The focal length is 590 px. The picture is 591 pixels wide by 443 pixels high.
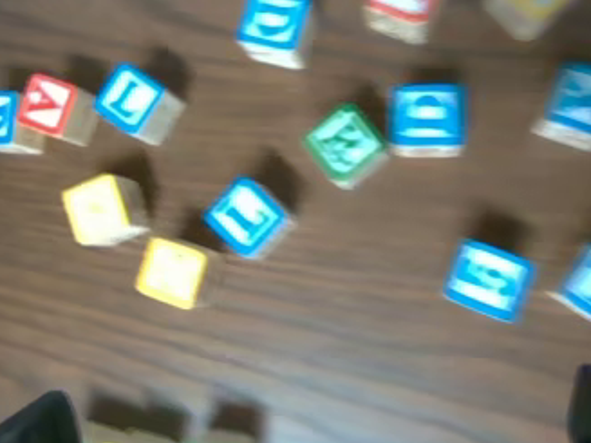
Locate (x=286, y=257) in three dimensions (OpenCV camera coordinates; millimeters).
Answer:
(-5, 20, 322)

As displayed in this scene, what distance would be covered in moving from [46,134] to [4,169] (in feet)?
0.113

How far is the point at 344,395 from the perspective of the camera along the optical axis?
0.311 meters

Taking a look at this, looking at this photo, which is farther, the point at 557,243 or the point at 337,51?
the point at 337,51

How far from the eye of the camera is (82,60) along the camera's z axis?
0.356 meters

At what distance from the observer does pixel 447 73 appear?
12.26 inches

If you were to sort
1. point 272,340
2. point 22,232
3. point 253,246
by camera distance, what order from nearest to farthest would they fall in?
point 253,246, point 272,340, point 22,232

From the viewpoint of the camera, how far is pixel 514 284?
268mm

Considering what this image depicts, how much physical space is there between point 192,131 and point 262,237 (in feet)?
0.284

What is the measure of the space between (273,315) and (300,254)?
0.037 metres

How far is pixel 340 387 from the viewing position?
0.311m

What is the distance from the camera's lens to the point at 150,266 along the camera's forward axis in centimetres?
30.5

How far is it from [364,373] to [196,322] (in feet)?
0.318

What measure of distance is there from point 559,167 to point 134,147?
0.771 ft

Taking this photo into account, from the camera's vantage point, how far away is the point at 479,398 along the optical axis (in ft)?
0.974

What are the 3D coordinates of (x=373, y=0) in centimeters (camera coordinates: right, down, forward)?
(3.9, -11.1, 29.2)

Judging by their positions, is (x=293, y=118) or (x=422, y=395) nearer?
(x=422, y=395)

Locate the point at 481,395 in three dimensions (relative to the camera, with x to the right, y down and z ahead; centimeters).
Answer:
(9.5, 8.8, 29.7)

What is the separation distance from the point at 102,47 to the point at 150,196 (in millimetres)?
97

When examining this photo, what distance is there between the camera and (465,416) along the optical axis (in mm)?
298

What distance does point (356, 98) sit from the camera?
0.320m

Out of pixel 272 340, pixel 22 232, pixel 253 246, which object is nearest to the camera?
pixel 253 246
